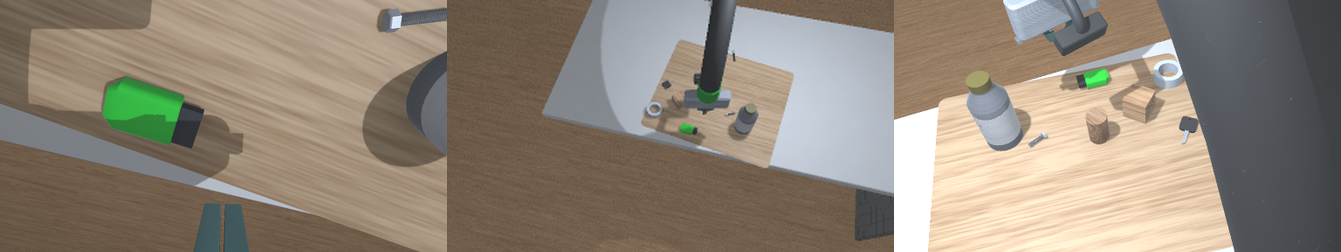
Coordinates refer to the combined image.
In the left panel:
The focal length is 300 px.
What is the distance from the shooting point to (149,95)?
15.6 centimetres

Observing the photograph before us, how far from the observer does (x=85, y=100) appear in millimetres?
175

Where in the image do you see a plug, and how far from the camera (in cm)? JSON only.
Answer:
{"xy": [151, 112], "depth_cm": 15.9}

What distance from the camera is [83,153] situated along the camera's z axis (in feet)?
0.628

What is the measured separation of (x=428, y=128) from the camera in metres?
0.152

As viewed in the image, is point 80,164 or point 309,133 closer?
point 309,133

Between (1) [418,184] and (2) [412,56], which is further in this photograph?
(1) [418,184]

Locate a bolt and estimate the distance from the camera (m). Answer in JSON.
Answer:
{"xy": [412, 18], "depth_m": 0.143}

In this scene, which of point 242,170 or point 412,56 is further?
point 242,170

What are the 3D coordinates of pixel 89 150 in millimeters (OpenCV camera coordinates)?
(-84, 15, 190)

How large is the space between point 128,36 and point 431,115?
157mm

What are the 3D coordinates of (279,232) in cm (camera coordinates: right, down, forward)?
(20.8, 39.1, 111.9)

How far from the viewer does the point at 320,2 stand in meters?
0.148

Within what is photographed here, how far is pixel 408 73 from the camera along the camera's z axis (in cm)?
16.2

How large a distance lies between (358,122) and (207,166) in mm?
94

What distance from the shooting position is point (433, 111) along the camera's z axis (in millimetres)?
145

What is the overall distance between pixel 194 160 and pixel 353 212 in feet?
0.373

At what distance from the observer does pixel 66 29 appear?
6.20 inches
